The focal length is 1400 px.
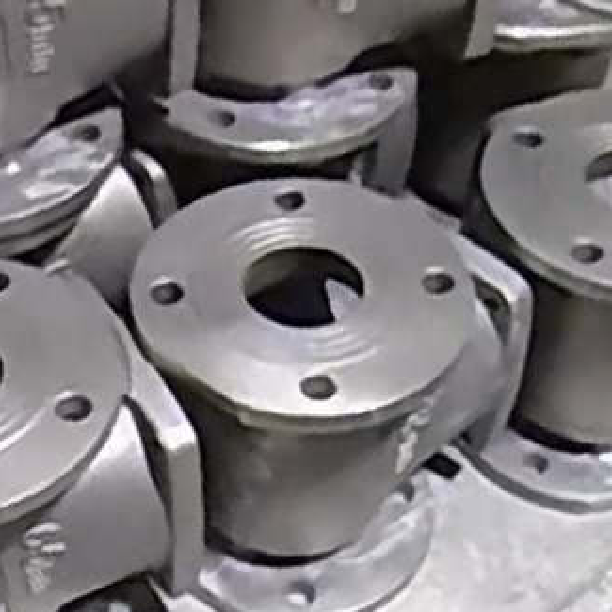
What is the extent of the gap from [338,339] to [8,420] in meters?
0.17

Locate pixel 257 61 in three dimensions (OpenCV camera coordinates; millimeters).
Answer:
(-28, -138, 803)

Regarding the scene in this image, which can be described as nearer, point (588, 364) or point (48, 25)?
point (48, 25)

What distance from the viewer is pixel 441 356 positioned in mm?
703

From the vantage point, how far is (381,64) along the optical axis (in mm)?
858

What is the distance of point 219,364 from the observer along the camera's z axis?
0.70 meters

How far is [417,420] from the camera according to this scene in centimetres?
76.6

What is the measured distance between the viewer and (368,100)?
0.82 meters

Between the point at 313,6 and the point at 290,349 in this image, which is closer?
the point at 290,349

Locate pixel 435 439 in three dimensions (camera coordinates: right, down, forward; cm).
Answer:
(7.4, 7.7, 80.6)

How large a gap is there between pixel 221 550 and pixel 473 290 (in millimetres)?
213

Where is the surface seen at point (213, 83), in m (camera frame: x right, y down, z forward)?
(-0.053, -0.125, 0.803)

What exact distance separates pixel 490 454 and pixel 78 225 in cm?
29.5

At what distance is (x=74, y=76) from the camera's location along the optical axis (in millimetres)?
752

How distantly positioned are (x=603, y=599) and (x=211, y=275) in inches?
10.63

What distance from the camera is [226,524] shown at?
0.81 m

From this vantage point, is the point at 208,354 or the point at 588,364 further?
the point at 588,364

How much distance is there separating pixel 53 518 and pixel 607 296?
0.33m

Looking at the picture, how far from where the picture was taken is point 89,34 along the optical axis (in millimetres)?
738

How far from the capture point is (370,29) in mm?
792

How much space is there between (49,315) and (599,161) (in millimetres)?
333
